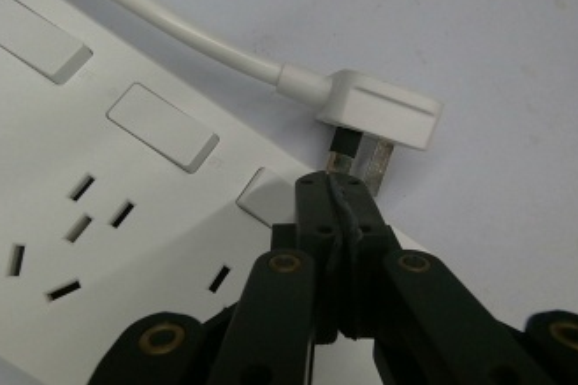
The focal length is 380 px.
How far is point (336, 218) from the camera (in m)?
0.086
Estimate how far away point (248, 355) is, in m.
0.052
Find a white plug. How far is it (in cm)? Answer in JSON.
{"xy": [375, 115], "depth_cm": 11.6}
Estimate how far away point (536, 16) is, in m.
0.183
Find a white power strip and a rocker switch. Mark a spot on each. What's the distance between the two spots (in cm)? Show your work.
White power strip: at (32, 210), depth ≈ 9.9 cm
Rocker switch: at (266, 196), depth ≈ 11.2 cm
Difference across the image ≈ 6.0 cm
Depth difference = 11.2 − 9.9 = 1.3 cm
Distance = √(difference across the image² + depth difference²) = √(6.0² + 1.3²) = 6.1 cm
